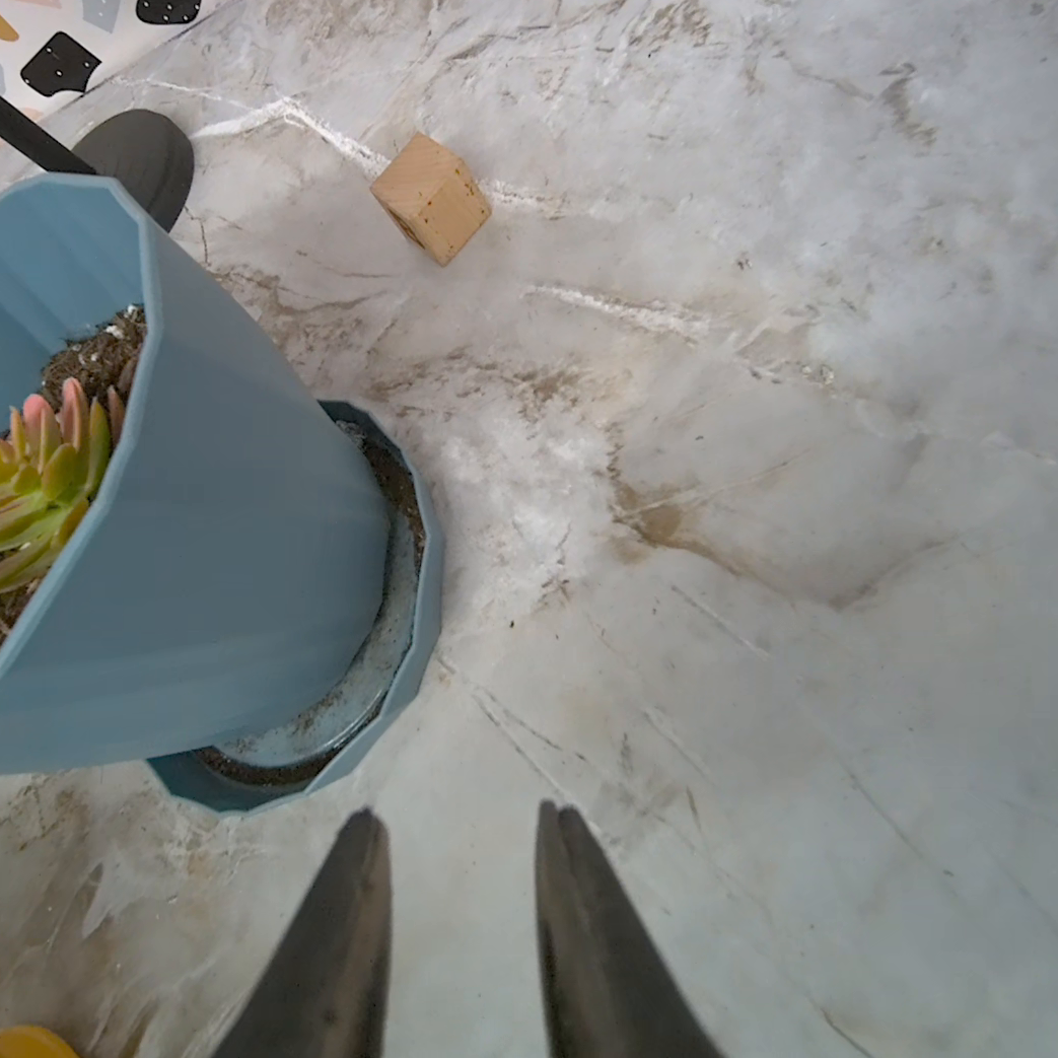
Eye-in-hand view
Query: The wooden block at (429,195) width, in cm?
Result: Something like 4.0 cm.
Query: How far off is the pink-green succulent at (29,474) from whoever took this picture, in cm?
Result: 17.3 cm.
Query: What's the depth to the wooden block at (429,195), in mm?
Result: It's roughly 254 mm from the lens.
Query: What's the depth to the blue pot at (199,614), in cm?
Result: About 14.8 cm.
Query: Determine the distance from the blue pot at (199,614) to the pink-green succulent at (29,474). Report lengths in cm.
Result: About 6.4 cm apart.
